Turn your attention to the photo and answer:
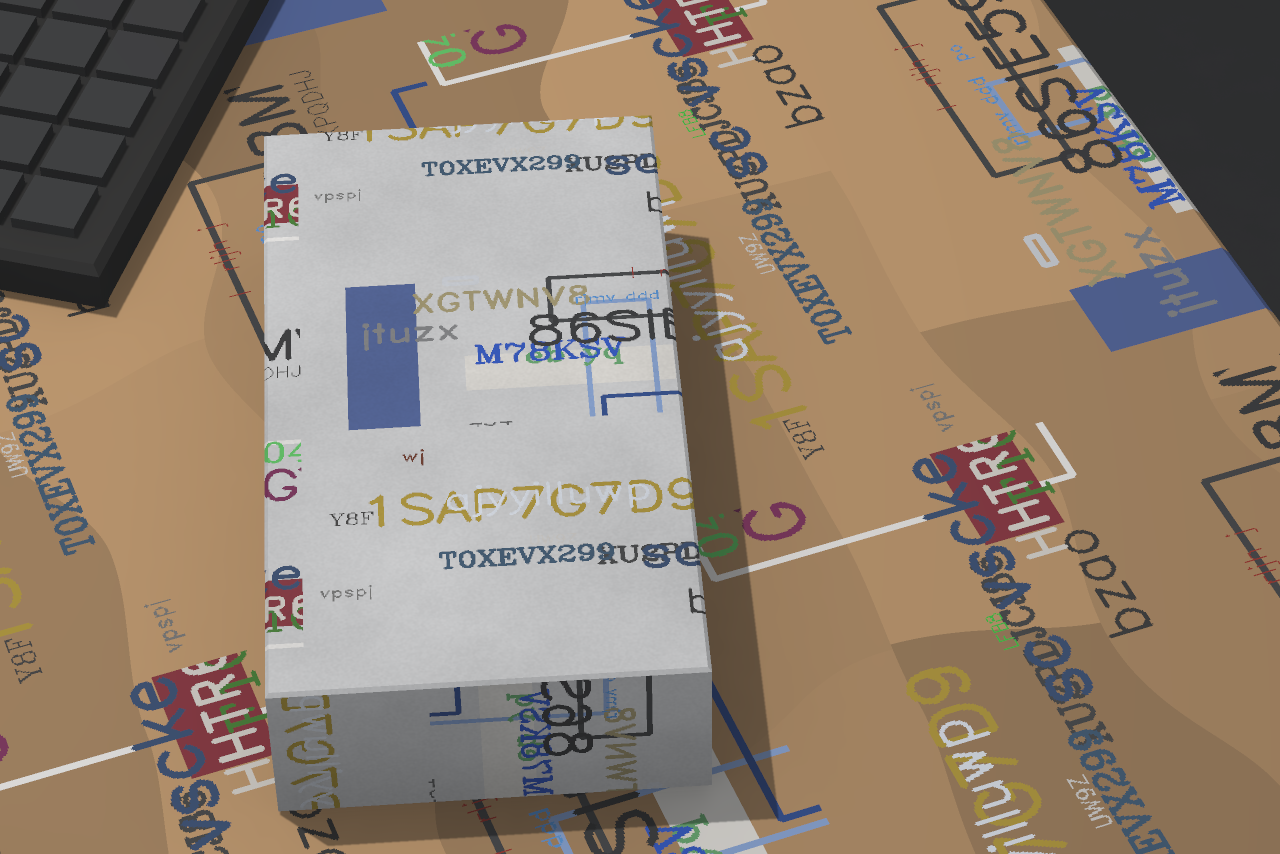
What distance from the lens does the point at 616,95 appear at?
3.304 ft

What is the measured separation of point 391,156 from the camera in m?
0.934

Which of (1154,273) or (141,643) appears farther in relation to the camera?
(1154,273)

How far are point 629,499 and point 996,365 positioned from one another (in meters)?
0.122

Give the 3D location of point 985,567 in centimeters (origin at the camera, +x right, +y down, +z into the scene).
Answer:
(7.7, 3.1, 88.9)

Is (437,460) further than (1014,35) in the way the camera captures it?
No

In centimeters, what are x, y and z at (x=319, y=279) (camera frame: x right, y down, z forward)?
(-7.2, -3.3, 90.4)

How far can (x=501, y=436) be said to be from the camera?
0.868 metres

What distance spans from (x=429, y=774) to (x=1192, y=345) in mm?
222

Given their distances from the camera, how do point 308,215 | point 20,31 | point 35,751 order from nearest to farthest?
point 35,751, point 308,215, point 20,31

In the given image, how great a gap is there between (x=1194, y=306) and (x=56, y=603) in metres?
0.277

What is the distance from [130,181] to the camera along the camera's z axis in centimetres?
96.5

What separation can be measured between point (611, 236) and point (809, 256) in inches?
2.71

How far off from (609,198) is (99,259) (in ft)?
0.406

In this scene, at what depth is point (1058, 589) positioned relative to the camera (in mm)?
884

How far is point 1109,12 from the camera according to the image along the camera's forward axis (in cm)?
234.9

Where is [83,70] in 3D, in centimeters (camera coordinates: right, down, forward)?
(-13.8, -8.8, 99.2)

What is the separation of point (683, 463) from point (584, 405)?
0.028 m

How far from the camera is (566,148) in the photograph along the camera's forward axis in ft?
3.069

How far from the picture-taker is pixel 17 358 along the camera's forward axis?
941 millimetres

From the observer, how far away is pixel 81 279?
37.22 inches

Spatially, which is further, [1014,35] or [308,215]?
[1014,35]

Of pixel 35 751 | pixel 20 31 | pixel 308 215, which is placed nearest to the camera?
pixel 35 751
